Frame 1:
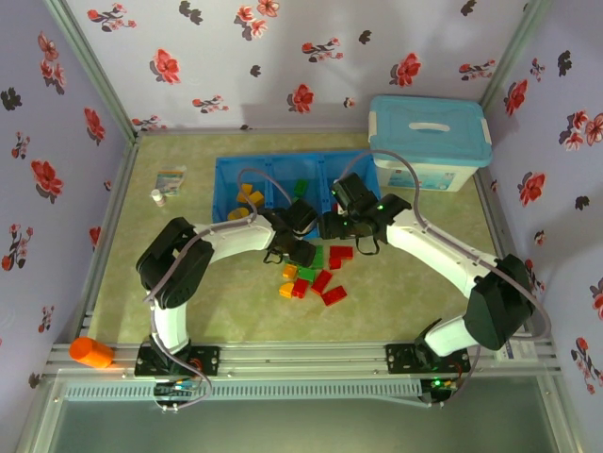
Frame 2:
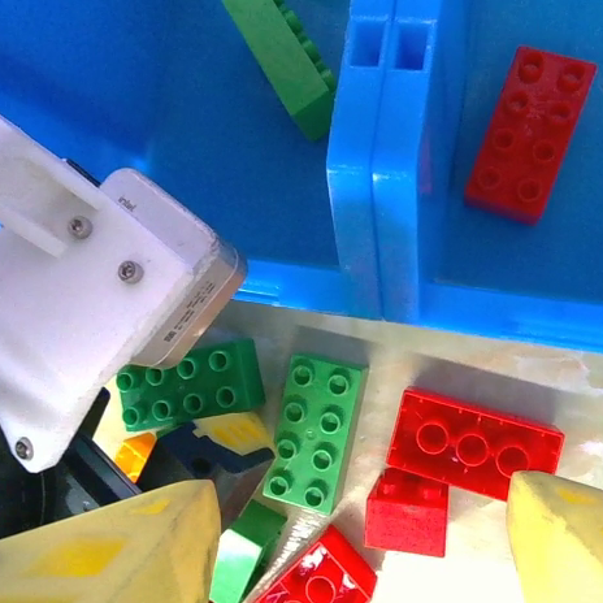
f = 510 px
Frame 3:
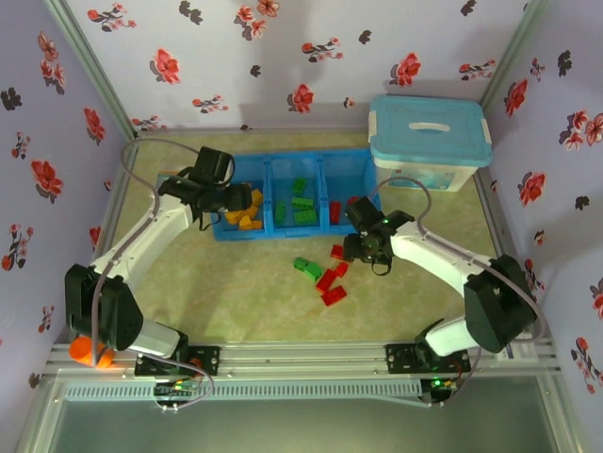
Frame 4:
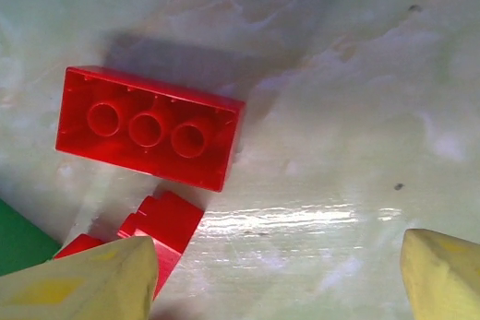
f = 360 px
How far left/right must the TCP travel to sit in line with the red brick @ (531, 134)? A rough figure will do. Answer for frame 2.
Estimate: 69 millimeters right.

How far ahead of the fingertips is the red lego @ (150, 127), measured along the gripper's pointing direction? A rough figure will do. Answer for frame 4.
49 millimeters ahead.

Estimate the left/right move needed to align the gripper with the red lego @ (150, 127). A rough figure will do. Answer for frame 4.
Around 47 millimeters left.

